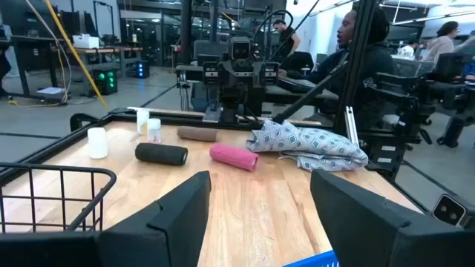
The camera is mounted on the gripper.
the black roll near column 156, row 153 major axis length - 0.109 metres
gripper opening for the black roll near column 156, row 153 - 0.037 metres
lens-to-tan roll near column 188, row 133 distance - 0.649 metres
